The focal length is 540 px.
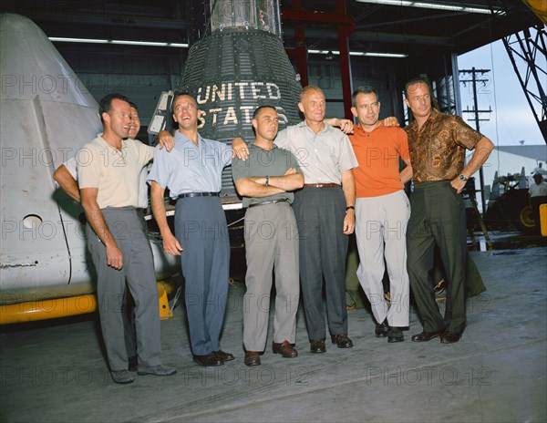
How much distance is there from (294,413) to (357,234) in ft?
4.88

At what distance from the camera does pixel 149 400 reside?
2.72 metres

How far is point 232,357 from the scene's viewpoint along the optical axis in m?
3.35

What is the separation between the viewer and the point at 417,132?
11.9ft

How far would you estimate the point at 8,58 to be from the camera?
467 centimetres

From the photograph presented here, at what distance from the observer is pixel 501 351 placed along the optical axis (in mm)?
3158

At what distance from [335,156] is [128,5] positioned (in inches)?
539

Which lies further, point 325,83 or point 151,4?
point 325,83

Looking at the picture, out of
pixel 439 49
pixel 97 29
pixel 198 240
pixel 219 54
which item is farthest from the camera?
pixel 439 49

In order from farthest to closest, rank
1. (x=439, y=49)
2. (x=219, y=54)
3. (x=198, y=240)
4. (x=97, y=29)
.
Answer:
(x=439, y=49) → (x=97, y=29) → (x=219, y=54) → (x=198, y=240)

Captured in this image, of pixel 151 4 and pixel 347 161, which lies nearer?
pixel 347 161

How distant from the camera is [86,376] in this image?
3.28 meters

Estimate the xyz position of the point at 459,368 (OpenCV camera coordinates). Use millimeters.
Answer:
(997, 841, 2879)

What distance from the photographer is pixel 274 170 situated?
3.29 metres

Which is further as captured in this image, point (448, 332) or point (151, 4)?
point (151, 4)

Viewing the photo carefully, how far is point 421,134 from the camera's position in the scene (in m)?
3.58

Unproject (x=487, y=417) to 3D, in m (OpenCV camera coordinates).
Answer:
(0.88, 0.85, 2.23)

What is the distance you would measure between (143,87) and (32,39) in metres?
12.1

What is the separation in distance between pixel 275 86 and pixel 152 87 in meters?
13.1

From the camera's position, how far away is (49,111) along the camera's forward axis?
4.57 meters

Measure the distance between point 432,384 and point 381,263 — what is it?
1.07m

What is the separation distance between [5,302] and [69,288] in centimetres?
47

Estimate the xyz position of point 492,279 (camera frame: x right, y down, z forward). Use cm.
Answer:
(241, 75, 593)
